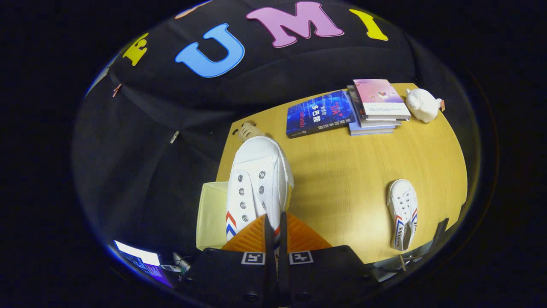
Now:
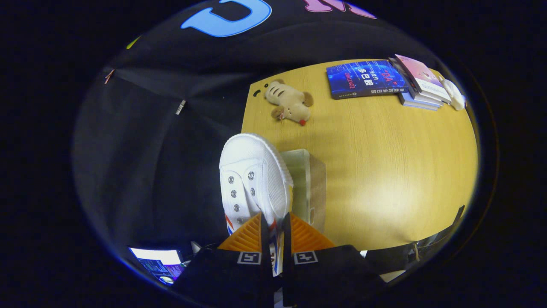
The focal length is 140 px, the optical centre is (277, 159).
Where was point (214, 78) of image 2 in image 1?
[203, 114]
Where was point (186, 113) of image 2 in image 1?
[178, 142]
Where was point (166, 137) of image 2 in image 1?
[159, 161]
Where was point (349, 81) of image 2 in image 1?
[301, 120]
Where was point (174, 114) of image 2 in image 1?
[168, 142]
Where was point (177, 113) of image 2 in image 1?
[171, 141]
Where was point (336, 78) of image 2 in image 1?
[293, 118]
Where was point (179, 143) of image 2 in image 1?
[169, 167]
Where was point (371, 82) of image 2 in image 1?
[318, 118]
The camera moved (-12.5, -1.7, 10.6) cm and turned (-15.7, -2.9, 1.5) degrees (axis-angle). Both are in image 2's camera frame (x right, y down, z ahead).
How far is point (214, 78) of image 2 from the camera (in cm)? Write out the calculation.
In image 1: (203, 114)
Lens distortion: too large to triangulate
Estimated depth ≈ 65.2 cm
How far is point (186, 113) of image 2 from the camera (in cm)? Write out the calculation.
In image 1: (178, 142)
Lens distortion: too large to triangulate
Estimated depth ≈ 74.0 cm
